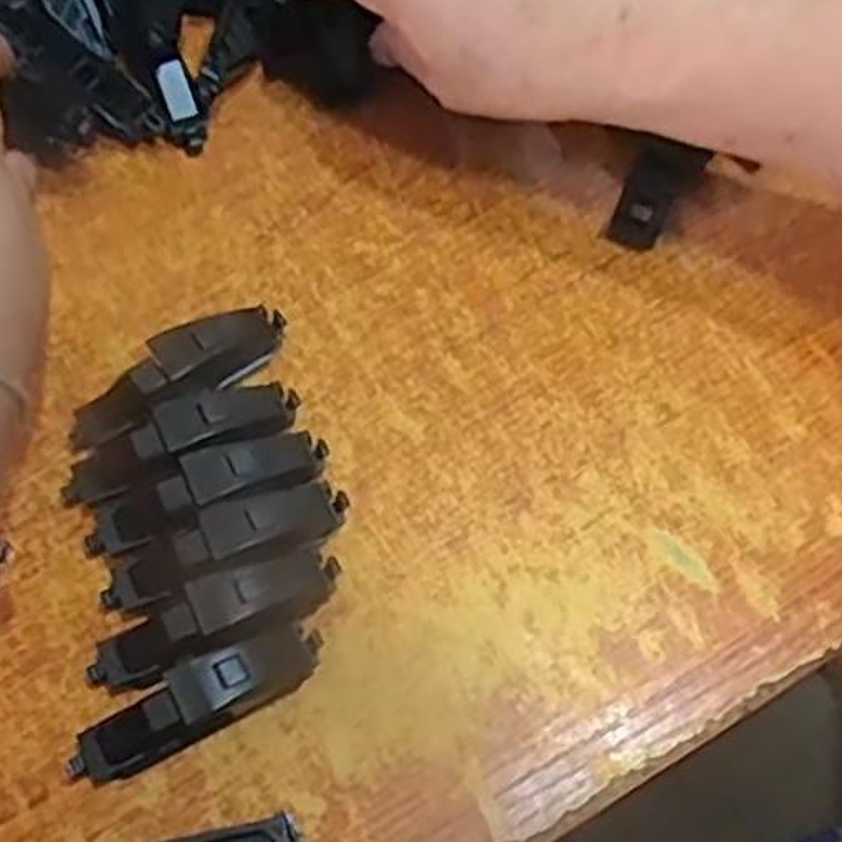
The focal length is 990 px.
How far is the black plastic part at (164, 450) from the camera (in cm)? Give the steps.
Edge pixels: (62, 491), (296, 396)
Physical size ≈ 8.4 cm
Size in pixels = sqrt((296 - 62)^2 + (491 - 396)^2) = 253 px
Distance = focal length * physical size / size in pixels = 990 * 8.4 / 253 = 32.9 cm
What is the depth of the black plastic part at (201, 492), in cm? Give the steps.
Edge pixels: (86, 539), (323, 444)
Physical size ≈ 8.3 cm
Size in pixels = sqrt((323 - 86)^2 + (539 - 444)^2) = 255 px
Distance = focal length * physical size / size in pixels = 990 * 8.3 / 255 = 32.2 cm
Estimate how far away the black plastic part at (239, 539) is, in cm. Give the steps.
Edge pixels: (102, 595), (345, 498)
Physical size ≈ 8.3 cm
Size in pixels = sqrt((345 - 102)^2 + (595 - 498)^2) = 262 px
Distance = focal length * physical size / size in pixels = 990 * 8.3 / 262 = 31.4 cm
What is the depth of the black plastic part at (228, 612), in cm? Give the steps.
Edge pixels: (88, 672), (336, 563)
Physical size ≈ 8.5 cm
Size in pixels = sqrt((336 - 88)^2 + (672 - 563)^2) = 271 px
Distance = focal length * physical size / size in pixels = 990 * 8.5 / 271 = 31.1 cm
